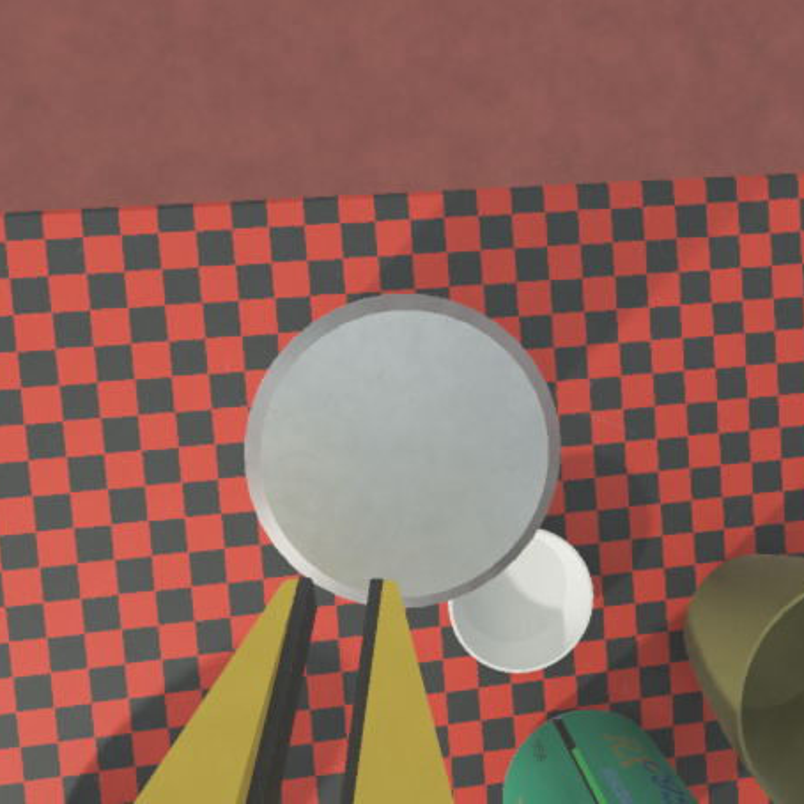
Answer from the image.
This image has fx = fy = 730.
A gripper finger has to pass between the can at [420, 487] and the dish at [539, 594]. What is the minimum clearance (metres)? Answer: ~0.02 m
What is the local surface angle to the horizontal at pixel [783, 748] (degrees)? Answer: ~78°
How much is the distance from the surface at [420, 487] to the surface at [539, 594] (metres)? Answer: ~0.13 m
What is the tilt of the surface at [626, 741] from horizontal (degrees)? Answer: ~90°
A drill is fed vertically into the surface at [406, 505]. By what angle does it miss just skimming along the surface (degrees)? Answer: ~90°
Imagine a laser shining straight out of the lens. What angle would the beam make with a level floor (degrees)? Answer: ~85°
